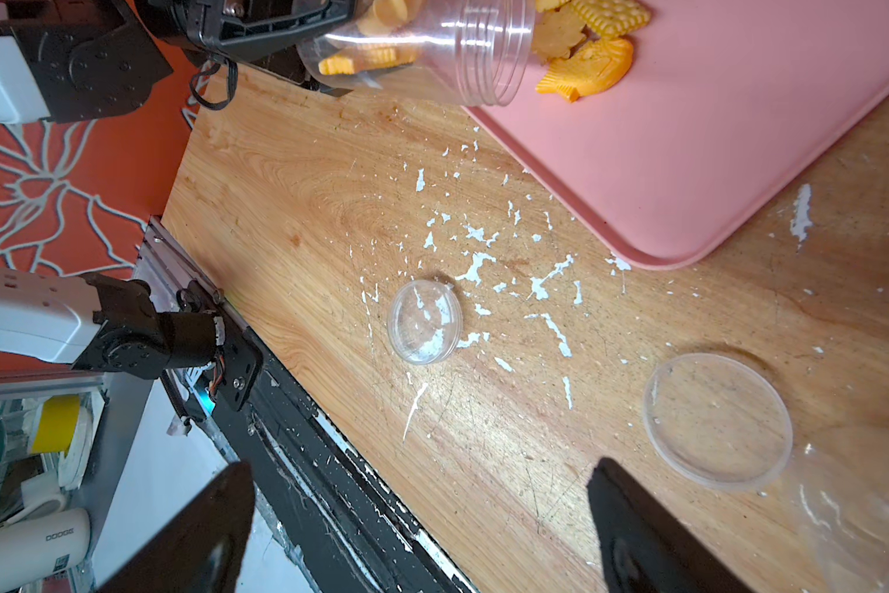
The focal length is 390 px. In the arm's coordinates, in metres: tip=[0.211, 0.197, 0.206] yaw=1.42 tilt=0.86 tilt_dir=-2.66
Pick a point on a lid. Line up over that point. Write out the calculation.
Lid: pixel (716, 415)
Spot straight below the gripper: (596, 396)
Offset right in the picture ≈ 0.061 m
Offset up in the picture ≈ -0.005 m
Picture right, in the arm's axes = (cos(yaw), sin(yaw)) = (cos(1.42), sin(1.42)) = (0.150, 0.989)
Picture up, in the arm's axes = (-sin(yaw), cos(yaw)) = (-0.989, 0.150)
Move = offset right * picture right + offset up * picture up = 0.061 * (0.150, 0.989) + (-0.005) * (-0.989, 0.150) = (0.014, 0.060) m
Goal = tip + move = (0.211, 0.197) + (0.014, 0.060) = (0.225, 0.257) m
Length of the move = sqrt(0.014^2 + 0.060^2) = 0.062 m
Lined up before the move (within 0.02 m)? 0.062 >= 0.02, so no
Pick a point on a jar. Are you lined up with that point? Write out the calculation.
Jar: pixel (436, 40)
Spot straight below the gripper: (596, 396)
Offset right in the picture ≈ -0.036 m
Offset up in the picture ≈ 0.169 m
Picture right, in the arm's axes = (cos(yaw), sin(yaw)) = (cos(1.42), sin(1.42)) = (0.150, 0.989)
Picture up, in the arm's axes = (-sin(yaw), cos(yaw)) = (-0.989, 0.150)
Move = offset right * picture right + offset up * picture up = -0.036 * (0.150, 0.989) + 0.169 * (-0.989, 0.150) = (-0.173, -0.010) m
Goal = tip + move = (0.211, 0.197) + (-0.173, -0.010) = (0.038, 0.187) m
Length of the move = sqrt((-0.173)^2 + (-0.010)^2) = 0.173 m
Lined up (within 0.02 m)? 0.173 >= 0.02, so no
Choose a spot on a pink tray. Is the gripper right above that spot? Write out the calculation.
Pink tray: pixel (805, 11)
Spot straight below the gripper: (596, 396)
Offset right in the picture ≈ 0.124 m
Offset up in the picture ≈ 0.198 m
Picture right, in the arm's axes = (cos(yaw), sin(yaw)) = (cos(1.42), sin(1.42)) = (0.150, 0.989)
Picture up, in the arm's axes = (-sin(yaw), cos(yaw)) = (-0.989, 0.150)
Move = offset right * picture right + offset up * picture up = 0.124 * (0.150, 0.989) + 0.198 * (-0.989, 0.150) = (-0.177, 0.152) m
Goal = tip + move = (0.211, 0.197) + (-0.177, 0.152) = (0.034, 0.349) m
Length of the move = sqrt((-0.177)^2 + 0.152^2) = 0.233 m
Lined up (within 0.02 m)? 0.233 >= 0.02, so no
